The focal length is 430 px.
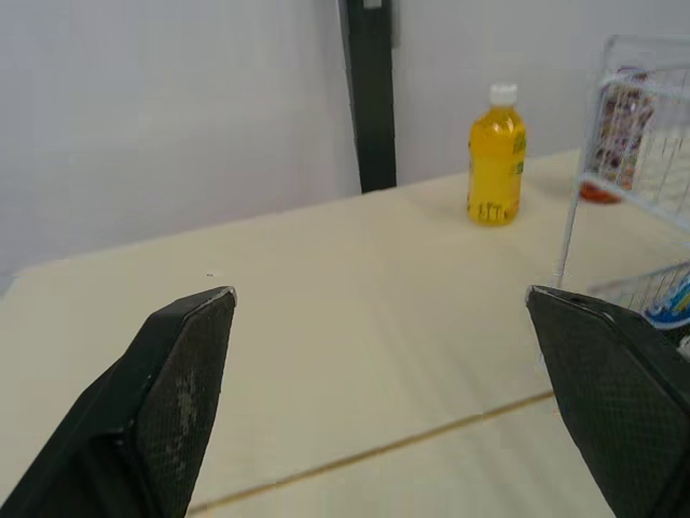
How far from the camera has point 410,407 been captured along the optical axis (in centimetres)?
31.0

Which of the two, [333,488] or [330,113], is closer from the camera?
[333,488]

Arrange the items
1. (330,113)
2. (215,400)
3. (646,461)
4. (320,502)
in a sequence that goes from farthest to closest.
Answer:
(330,113)
(320,502)
(215,400)
(646,461)

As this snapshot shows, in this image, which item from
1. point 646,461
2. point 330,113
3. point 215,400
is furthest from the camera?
point 330,113

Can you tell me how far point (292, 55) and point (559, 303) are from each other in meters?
0.65

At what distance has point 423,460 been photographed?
0.27m

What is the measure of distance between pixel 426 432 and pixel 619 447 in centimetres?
23.8

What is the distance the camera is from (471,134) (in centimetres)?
48.3

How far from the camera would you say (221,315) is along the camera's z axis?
0.09 meters

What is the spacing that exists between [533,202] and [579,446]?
516 mm

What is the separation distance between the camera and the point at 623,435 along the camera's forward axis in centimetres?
6.9

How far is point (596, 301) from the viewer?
0.274 feet

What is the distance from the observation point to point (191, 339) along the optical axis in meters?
0.07

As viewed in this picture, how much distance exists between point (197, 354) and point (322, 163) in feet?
2.29

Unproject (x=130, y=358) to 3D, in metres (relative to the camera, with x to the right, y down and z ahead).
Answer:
(-0.034, 0.015, 0.066)

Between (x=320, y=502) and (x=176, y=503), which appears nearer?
(x=176, y=503)

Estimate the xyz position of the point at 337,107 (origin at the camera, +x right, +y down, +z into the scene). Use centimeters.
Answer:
(-1.4, -25.3, 70.5)

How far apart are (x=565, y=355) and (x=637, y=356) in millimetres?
22

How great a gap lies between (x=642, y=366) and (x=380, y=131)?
717 millimetres

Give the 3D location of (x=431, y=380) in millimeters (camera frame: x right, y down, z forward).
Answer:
(66, 94, 329)

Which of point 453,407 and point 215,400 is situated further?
point 453,407

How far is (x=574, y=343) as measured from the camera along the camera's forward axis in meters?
0.08

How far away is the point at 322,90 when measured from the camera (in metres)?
0.68
